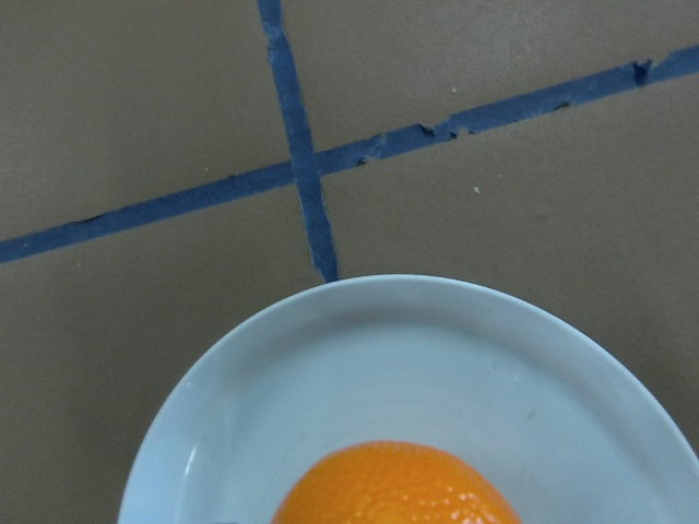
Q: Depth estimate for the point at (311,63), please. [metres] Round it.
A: 0.21
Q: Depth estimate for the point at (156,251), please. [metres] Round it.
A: 0.21
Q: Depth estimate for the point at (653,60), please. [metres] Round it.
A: 0.18
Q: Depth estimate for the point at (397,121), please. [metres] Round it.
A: 0.20
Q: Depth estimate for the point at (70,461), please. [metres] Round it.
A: 0.20
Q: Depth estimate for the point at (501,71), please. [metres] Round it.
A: 0.19
